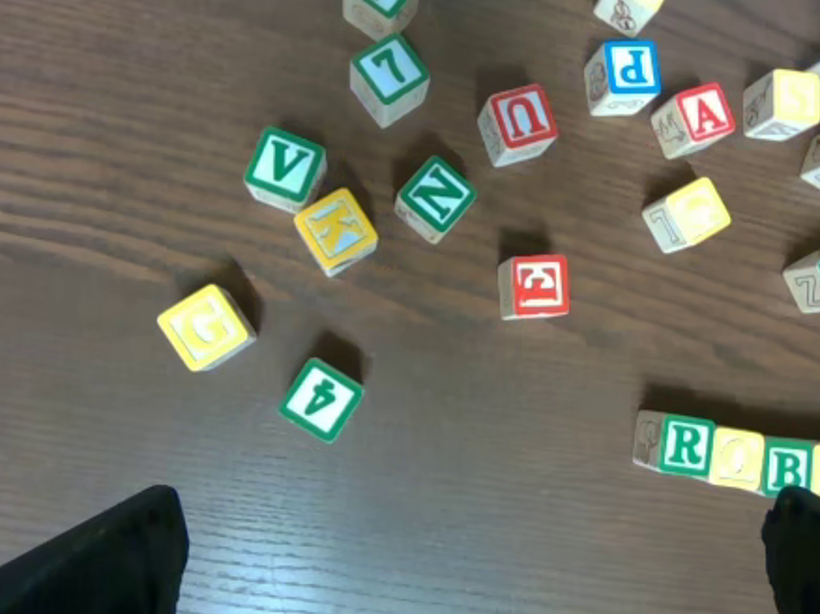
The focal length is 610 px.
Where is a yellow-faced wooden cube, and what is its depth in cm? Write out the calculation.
Position in the image: (738, 446)
Edge pixels: (733, 487), (741, 430)
Size in the image = sqrt((741 - 733)^2 + (487 - 430)^2) = 58 px
Real size ≈ 3.1 cm
Depth = focal length * real size / size in the image = 610 * 3.1 / 58 = 32.6 cm
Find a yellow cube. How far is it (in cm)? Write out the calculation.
Position in the image: (206, 326)
Edge pixels: (175, 349), (237, 308)
Size in the image = sqrt((237 - 175)^2 + (349 - 308)^2) = 74 px
Real size ≈ 3.3 cm
Depth = focal length * real size / size in the image = 610 * 3.3 / 74 = 27.2 cm
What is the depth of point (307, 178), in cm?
29.2
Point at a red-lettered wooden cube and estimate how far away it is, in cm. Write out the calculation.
Position in the image: (517, 128)
Edge pixels: (481, 135), (552, 115)
Size in the image = sqrt((552 - 481)^2 + (135 - 115)^2) = 74 px
Real size ≈ 3.8 cm
Depth = focal length * real size / size in the image = 610 * 3.8 / 74 = 31.3 cm
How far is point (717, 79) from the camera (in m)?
0.374
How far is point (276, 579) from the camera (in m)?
0.303
